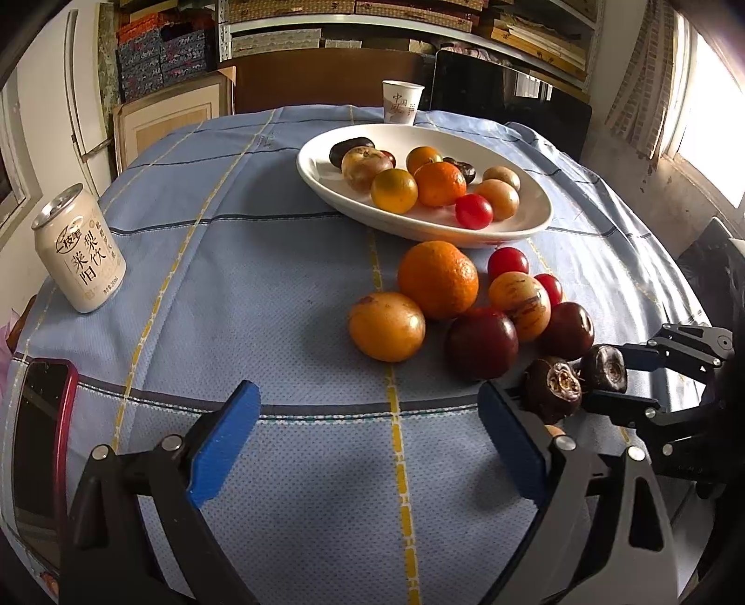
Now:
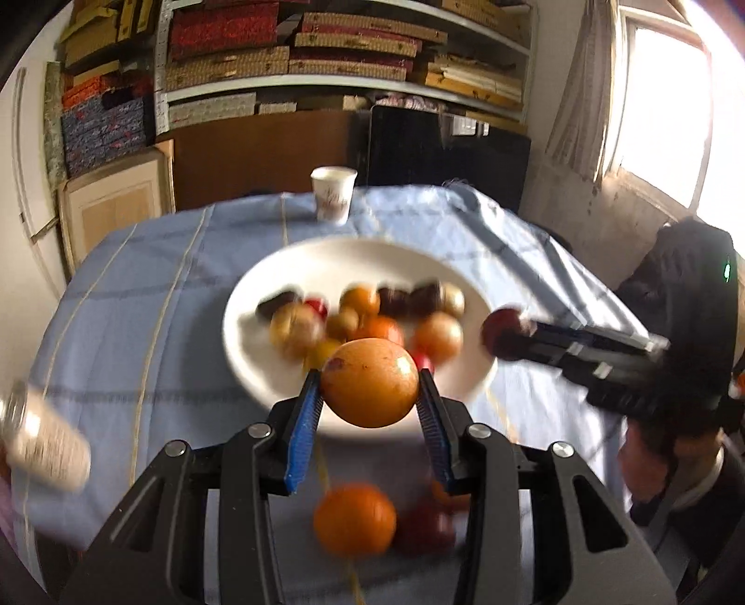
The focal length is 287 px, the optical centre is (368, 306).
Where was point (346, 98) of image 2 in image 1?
[411, 42]
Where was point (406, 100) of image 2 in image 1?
[471, 51]
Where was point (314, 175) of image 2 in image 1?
[384, 82]
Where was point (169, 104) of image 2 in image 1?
[232, 34]
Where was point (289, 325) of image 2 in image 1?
[362, 155]
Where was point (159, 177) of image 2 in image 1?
[220, 99]
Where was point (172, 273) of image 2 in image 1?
[241, 146]
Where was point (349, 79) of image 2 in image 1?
[415, 24]
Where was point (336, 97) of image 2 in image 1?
[402, 40]
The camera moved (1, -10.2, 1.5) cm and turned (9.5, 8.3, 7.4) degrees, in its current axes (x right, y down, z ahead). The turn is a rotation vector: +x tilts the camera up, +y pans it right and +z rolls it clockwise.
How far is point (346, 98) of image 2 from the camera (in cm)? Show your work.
Same point in image 1: (411, 42)
Lens distortion: too large to triangulate
Estimated depth ≈ 104.8 cm
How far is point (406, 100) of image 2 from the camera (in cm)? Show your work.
Same point in image 1: (471, 51)
Lens distortion: too large to triangulate
Estimated depth ≈ 111.0 cm
